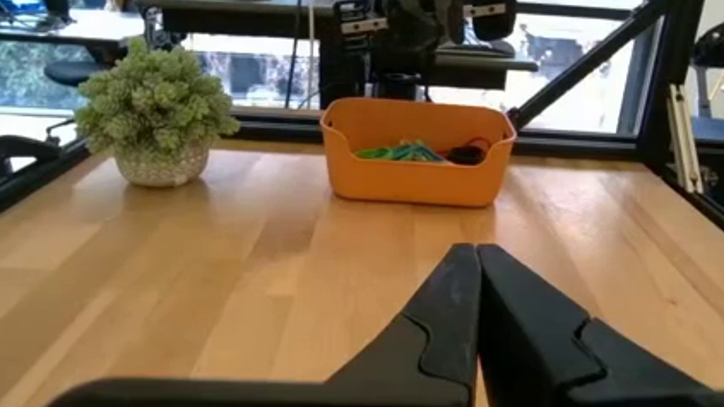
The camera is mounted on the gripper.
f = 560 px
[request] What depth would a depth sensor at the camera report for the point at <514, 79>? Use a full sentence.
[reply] The point at <514, 79> has a depth from the camera of 113.2 cm.
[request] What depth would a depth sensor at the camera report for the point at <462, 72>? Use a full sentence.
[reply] The point at <462, 72> has a depth from the camera of 106.9 cm.
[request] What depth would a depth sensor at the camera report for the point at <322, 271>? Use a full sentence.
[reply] The point at <322, 271> has a depth from the camera of 46.0 cm.
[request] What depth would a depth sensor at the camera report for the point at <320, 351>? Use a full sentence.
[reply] The point at <320, 351> has a depth from the camera of 36.9 cm.
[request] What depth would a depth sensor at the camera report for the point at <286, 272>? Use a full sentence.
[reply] The point at <286, 272> has a depth from the camera of 45.6 cm.
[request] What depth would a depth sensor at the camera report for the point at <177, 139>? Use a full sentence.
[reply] The point at <177, 139> has a depth from the camera of 54.1 cm.
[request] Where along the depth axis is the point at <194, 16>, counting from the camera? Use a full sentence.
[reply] The distance from the camera to the point at <194, 16> is 107.6 cm.
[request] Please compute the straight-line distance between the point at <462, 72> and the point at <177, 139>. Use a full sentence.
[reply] A straight line from the point at <462, 72> to the point at <177, 139> would be 67.6 cm long.
